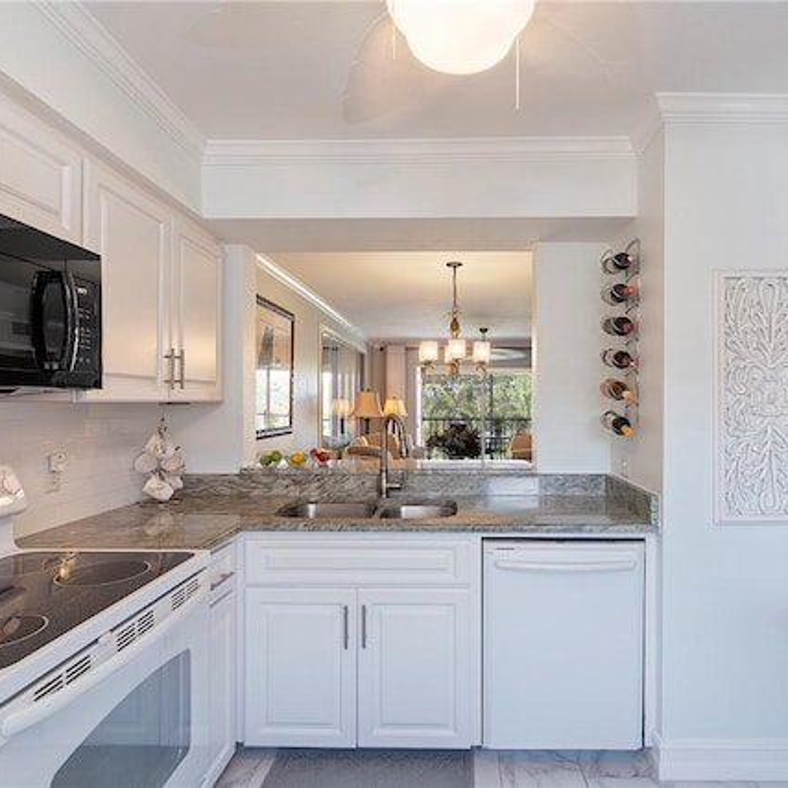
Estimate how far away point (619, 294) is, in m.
2.47
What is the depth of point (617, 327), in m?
2.43
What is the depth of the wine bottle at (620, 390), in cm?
248.0
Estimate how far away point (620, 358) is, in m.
2.44
